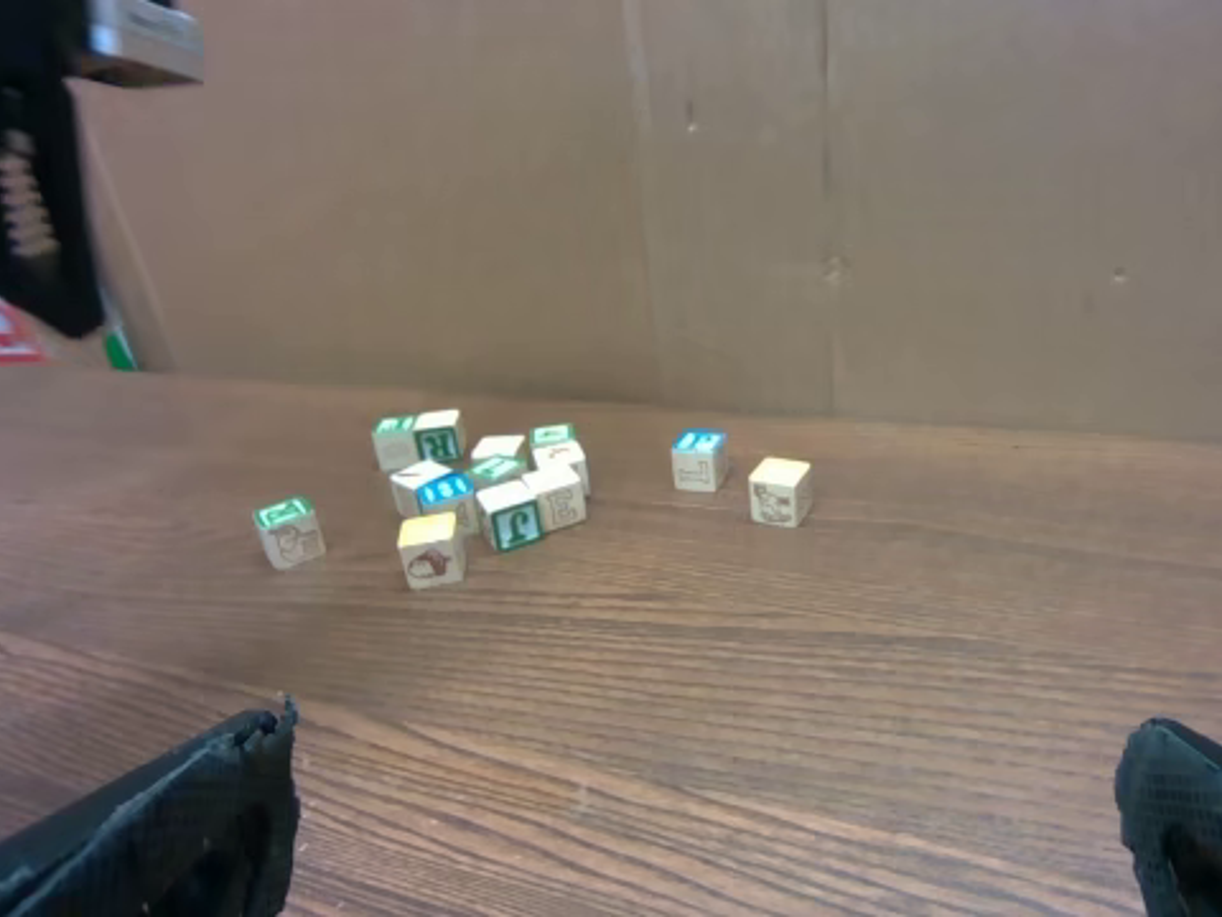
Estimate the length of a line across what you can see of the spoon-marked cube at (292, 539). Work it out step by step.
Actual span ≈ 3.9 cm
Edges: (280, 501), (300, 562)
Span in the image = √((300 - 280)² + (562 - 501)²) = 64 px
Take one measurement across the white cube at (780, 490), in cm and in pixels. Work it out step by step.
Actual span ≈ 4.0 cm
Edges: (780, 459), (780, 526)
Span in the image = 526 - 459 = 67 px
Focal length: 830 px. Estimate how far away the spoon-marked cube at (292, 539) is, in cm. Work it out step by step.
Distance from the camera = focal length × actual span / span in the image = 830 × 3.9 / 64 = 50.6 cm
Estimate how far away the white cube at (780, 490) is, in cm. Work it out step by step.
Distance from the camera = focal length × actual span / span in the image = 830 × 4.0 / 67 = 49.6 cm
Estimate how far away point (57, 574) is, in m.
0.516
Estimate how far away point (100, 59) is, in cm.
28.0
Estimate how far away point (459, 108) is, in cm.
65.9
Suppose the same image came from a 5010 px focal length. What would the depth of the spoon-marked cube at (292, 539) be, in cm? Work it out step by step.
Distance from the camera = focal length × actual span / span in the image = 5010 × 3.9 / 64 = 305.3 cm
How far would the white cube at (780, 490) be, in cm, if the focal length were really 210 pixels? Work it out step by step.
Distance from the camera = focal length × actual span / span in the image = 210 × 4.0 / 67 = 12.5 cm
